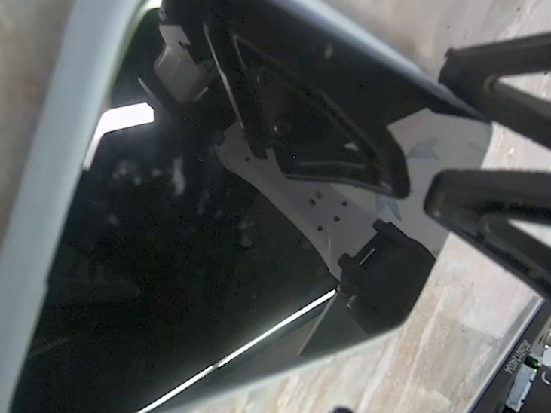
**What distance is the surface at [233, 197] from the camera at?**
9 cm

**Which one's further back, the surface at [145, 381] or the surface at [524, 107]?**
The surface at [524, 107]

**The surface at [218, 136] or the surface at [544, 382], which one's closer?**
The surface at [218, 136]

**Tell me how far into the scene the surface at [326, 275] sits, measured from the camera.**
12 cm

